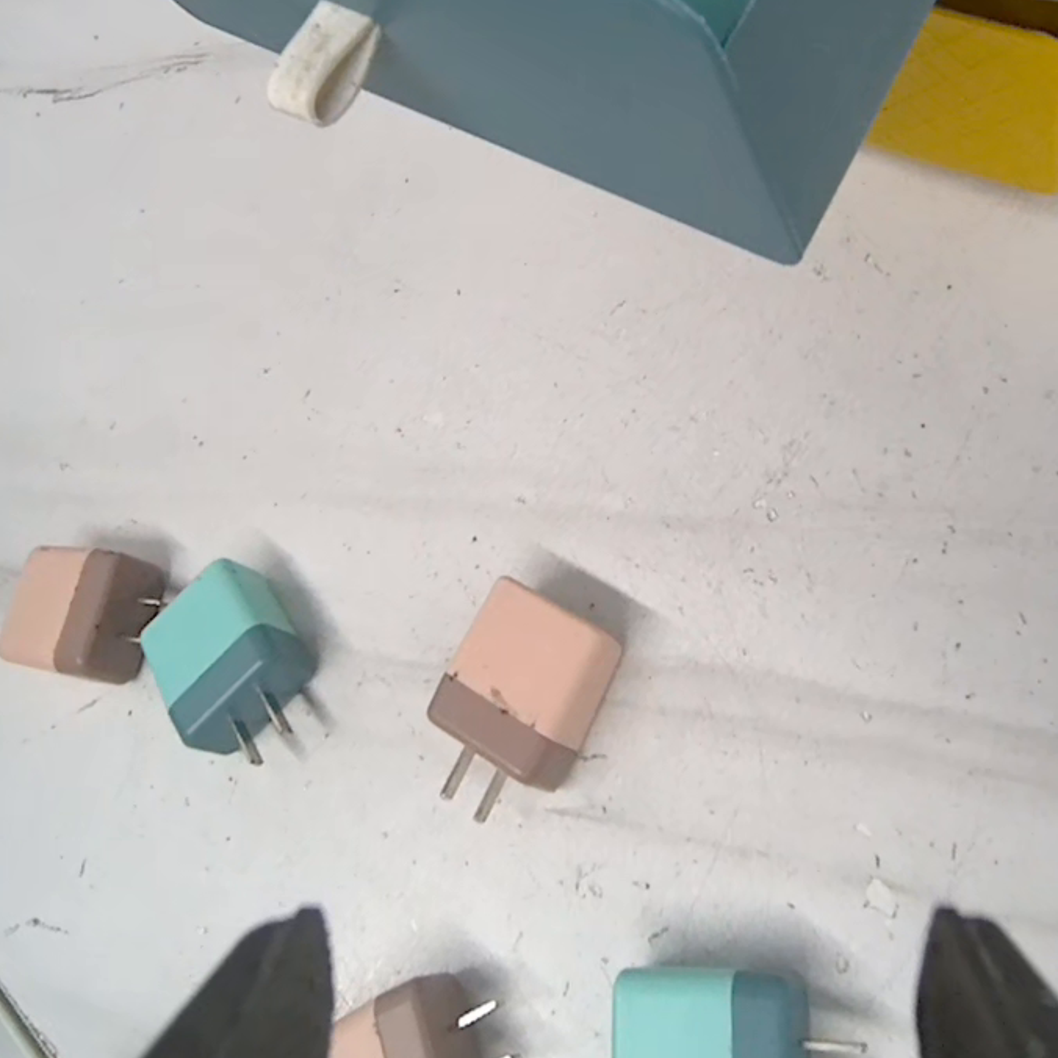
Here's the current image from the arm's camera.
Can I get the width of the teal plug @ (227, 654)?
roughly 6.0 cm
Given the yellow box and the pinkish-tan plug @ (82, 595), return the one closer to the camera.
The yellow box is in front.
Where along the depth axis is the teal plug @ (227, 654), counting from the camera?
The teal plug @ (227, 654) sits about 34.2 cm away.
